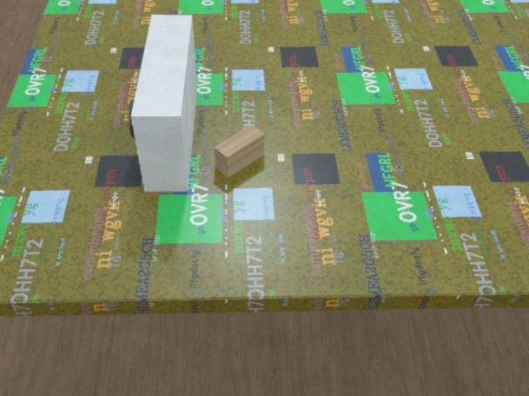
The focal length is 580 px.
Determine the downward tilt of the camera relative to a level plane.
48 deg
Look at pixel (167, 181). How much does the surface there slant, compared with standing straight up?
0 deg
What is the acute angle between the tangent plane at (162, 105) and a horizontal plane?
0 deg
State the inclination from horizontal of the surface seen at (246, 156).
90 deg
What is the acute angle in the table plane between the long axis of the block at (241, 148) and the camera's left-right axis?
44 deg
